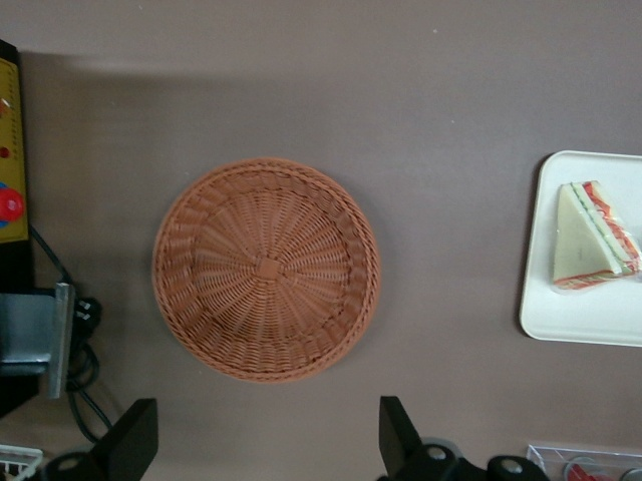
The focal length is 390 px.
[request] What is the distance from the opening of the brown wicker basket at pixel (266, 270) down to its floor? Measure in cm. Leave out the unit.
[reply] 4
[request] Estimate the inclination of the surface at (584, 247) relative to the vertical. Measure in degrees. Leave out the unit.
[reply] 3
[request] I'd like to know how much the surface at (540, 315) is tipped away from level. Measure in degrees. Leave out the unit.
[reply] 0
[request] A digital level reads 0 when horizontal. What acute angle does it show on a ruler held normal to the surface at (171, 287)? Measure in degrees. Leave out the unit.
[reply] 34
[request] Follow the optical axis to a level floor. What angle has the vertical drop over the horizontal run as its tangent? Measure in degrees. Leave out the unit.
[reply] 84
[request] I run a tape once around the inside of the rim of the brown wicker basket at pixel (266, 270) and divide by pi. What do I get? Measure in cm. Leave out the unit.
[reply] 28
